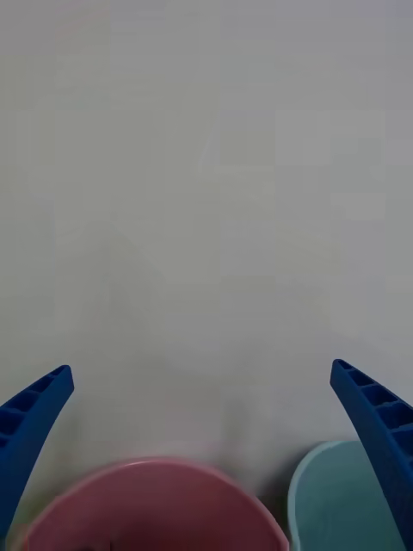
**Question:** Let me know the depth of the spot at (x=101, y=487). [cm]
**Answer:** 23.6 centimeters

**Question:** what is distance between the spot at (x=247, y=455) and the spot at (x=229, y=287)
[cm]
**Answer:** 14.5 centimeters

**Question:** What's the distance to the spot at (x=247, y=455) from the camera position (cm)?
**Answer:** 27.4 centimeters

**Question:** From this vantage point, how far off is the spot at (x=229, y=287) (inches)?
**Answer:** 9.2 inches

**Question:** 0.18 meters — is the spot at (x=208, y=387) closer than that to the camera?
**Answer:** no

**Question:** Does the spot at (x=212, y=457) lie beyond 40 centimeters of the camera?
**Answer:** no

